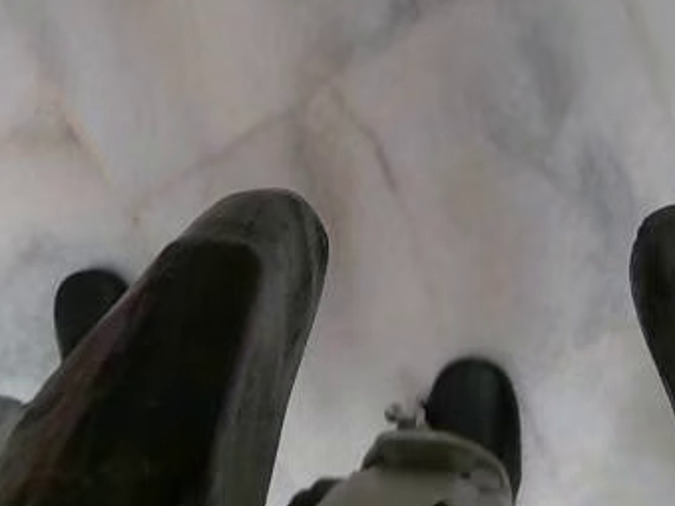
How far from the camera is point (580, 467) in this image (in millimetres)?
613

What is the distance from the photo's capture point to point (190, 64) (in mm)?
664

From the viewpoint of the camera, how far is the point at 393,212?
0.63m

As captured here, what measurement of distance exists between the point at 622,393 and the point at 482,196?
0.607 ft

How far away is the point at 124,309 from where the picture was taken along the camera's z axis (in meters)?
0.07

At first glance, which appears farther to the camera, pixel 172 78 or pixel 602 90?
pixel 172 78

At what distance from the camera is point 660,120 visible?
0.58 metres

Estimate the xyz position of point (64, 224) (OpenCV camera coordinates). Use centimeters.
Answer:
(-22.8, -2.6, 69.3)

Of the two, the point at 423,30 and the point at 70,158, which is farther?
the point at 70,158

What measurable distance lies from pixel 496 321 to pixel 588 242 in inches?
3.72

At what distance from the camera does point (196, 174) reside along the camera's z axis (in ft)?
2.19

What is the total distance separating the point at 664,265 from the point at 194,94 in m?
0.61

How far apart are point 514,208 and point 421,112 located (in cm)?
10.6

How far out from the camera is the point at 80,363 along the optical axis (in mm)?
66

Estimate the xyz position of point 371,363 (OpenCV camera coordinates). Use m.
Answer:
(0.028, 0.087, 0.645)

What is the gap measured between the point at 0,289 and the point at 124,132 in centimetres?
17.2

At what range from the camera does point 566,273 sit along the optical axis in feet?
1.99

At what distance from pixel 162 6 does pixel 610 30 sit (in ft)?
1.21

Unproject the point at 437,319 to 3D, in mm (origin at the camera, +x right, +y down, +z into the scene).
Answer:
(79, 52, 631)

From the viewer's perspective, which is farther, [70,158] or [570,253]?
[70,158]

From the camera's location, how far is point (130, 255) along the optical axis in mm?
682
